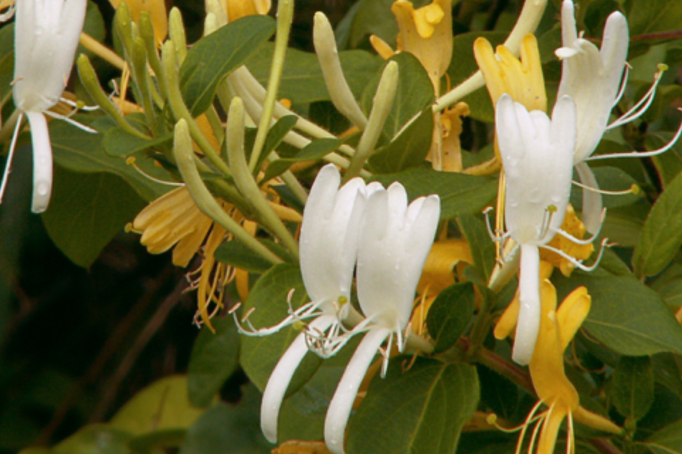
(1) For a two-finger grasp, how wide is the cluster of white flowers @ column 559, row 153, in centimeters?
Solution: Looks like 2.4 cm.
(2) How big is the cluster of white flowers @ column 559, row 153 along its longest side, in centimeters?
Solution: Somewhere around 5.0 cm.
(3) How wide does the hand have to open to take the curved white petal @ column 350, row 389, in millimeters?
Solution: I'd say 3 mm.
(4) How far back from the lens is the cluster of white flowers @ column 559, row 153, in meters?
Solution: Around 0.206 m.
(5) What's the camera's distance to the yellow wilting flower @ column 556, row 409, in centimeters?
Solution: Looks like 22.4 cm.
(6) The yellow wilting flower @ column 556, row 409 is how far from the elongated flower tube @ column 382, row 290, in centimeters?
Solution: It's about 3.7 cm.
